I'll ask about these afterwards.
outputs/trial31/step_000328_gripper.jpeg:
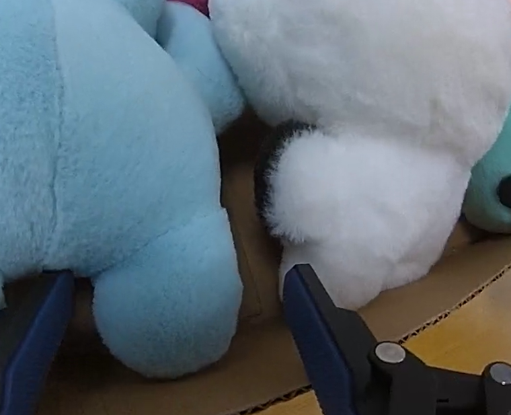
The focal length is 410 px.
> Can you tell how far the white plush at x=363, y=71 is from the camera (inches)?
That's 4.8 inches.
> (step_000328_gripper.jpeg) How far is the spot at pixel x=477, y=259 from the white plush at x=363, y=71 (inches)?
The distance is about 5.4 inches.
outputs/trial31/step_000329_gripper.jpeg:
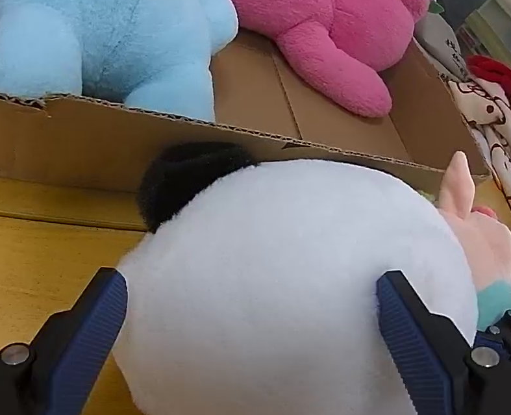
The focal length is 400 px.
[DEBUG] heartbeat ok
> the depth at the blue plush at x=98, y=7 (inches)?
It's 5.6 inches away.
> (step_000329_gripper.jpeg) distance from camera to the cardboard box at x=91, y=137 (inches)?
I'd say 5.9 inches.
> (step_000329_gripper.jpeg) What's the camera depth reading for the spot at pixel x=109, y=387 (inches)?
Roughly 6.5 inches from the viewpoint.
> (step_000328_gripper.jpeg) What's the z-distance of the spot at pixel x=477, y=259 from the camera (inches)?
7.9 inches from the camera.
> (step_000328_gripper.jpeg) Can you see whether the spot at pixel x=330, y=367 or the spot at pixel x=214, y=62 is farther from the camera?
The spot at pixel x=214, y=62 is the farther one.
